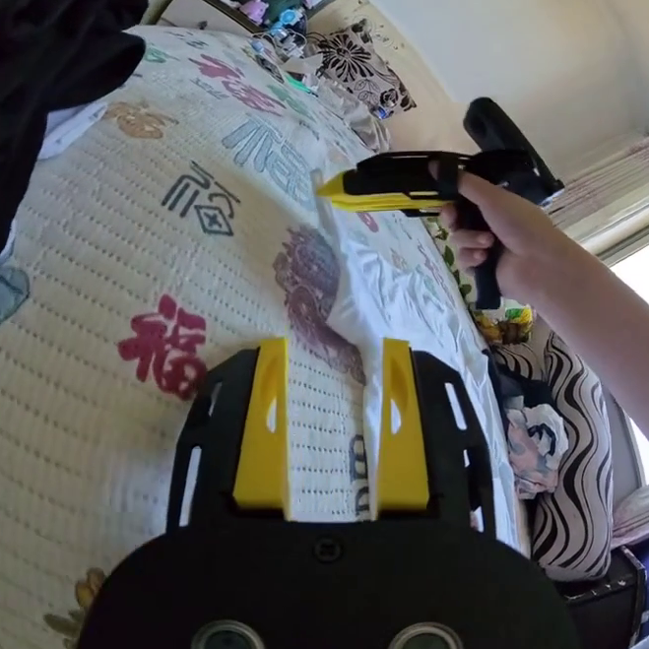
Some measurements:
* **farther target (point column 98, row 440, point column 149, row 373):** point column 149, row 373
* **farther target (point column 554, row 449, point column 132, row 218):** point column 554, row 449
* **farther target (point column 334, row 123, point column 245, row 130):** point column 334, row 123
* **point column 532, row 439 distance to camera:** 758 millimetres
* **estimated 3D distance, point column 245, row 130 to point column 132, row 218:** 265 millimetres
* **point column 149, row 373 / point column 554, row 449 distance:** 1128 millimetres
